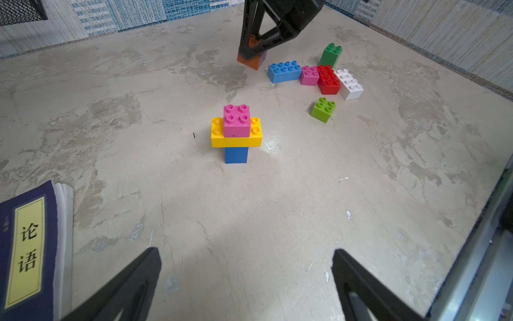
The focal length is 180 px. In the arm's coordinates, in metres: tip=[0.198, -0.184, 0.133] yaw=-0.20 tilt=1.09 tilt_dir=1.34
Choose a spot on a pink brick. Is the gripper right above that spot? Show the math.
Pink brick: pixel (236, 121)
Going straight down, the gripper lands at: (241, 275)
Error right in the image ≈ -0.011 m
Error up in the image ≈ 0.135 m
Image right, in the arm's axes = (cos(yaw), sin(yaw)) = (cos(-0.20), sin(-0.20)) = (0.980, -0.199)
Image up, in the arm's axes = (-sin(yaw), cos(yaw)) = (0.199, 0.980)
Move = error right * image right + error up * image up = -0.011 * (0.980, -0.199) + 0.135 * (0.199, 0.980) = (0.016, 0.134) m
Goal = tip + move = (0.198, -0.184) + (0.016, 0.134) = (0.214, -0.050) m
Distance to move = sqrt(0.016^2 + 0.134^2) = 0.135 m
Lined up (within 0.02 m)? 0.135 >= 0.02, so no
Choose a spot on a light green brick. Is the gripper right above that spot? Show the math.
Light green brick: pixel (323, 109)
Going straight down, the gripper lands at: (241, 275)
Error right in the image ≈ 0.136 m
Error up in the image ≈ 0.226 m
Image right, in the arm's axes = (cos(yaw), sin(yaw)) = (cos(-0.20), sin(-0.20)) = (0.980, -0.199)
Image up, in the arm's axes = (-sin(yaw), cos(yaw)) = (0.199, 0.980)
Move = error right * image right + error up * image up = 0.136 * (0.980, -0.199) + 0.226 * (0.199, 0.980) = (0.178, 0.194) m
Goal = tip + move = (0.198, -0.184) + (0.178, 0.194) = (0.376, 0.010) m
Distance to move = sqrt(0.178^2 + 0.194^2) = 0.263 m
Lined up (within 0.02 m)? 0.263 >= 0.02, so no
